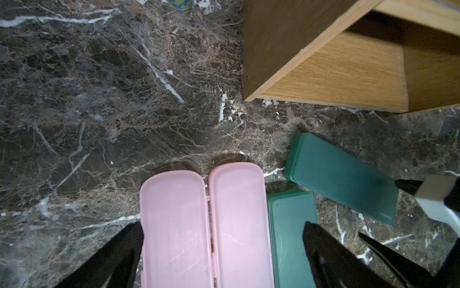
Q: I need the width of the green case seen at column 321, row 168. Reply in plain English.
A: 0.071 m
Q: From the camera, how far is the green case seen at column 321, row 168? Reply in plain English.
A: Estimated at 0.233 m.
